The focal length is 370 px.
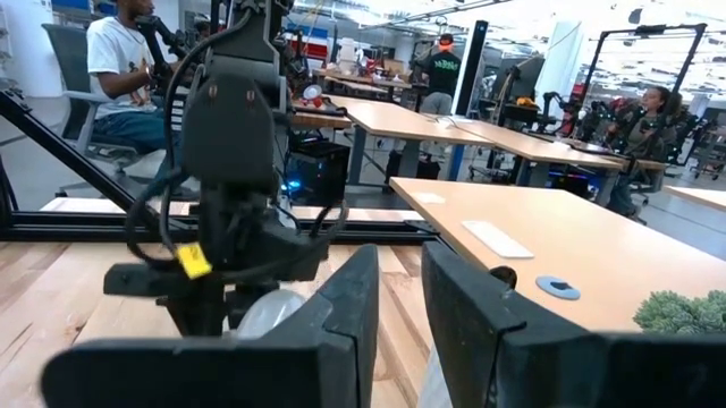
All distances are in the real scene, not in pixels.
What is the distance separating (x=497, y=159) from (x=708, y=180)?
230.2 cm

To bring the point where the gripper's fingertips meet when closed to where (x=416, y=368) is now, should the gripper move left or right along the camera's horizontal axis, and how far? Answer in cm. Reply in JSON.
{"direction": "right", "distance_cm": 5.1}

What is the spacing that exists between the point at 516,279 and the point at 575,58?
438.6 centimetres

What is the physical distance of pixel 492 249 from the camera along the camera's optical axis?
2.536ft

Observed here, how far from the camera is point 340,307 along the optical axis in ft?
0.221

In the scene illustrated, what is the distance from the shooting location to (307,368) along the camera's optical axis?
0.114ft

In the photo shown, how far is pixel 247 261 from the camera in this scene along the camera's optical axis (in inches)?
11.05

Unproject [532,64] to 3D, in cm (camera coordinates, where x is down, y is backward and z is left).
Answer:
(-147.1, -385.5, -178.8)

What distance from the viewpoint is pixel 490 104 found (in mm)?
4037

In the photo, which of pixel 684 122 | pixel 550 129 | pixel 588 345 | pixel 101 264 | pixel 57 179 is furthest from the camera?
pixel 550 129

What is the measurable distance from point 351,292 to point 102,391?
0.147 ft

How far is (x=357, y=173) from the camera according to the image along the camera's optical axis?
3.323m

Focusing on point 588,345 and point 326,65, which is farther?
point 326,65

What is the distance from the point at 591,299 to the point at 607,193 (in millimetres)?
2738

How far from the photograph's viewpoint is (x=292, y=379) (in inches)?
1.35

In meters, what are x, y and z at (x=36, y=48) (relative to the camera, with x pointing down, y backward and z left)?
(-1.611, -3.786, 3.390)

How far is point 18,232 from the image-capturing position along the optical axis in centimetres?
54.7

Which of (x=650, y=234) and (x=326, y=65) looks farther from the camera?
(x=326, y=65)

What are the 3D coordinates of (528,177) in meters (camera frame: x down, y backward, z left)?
(-0.192, -2.714, -1.221)

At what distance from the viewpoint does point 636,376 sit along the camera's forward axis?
0.113ft

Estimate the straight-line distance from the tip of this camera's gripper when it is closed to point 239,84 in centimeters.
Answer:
18.9

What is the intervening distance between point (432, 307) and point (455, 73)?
3809 mm

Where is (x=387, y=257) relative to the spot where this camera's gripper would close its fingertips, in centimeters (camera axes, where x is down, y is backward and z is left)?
(8.0, -55.8, -3.3)

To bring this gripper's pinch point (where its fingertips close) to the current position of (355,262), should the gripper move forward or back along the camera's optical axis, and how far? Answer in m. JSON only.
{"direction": "back", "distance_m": 0.020}

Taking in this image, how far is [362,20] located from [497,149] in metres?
3.306

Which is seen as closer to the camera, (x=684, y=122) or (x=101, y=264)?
(x=101, y=264)

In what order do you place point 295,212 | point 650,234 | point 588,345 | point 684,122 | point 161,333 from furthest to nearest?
point 684,122
point 650,234
point 295,212
point 161,333
point 588,345
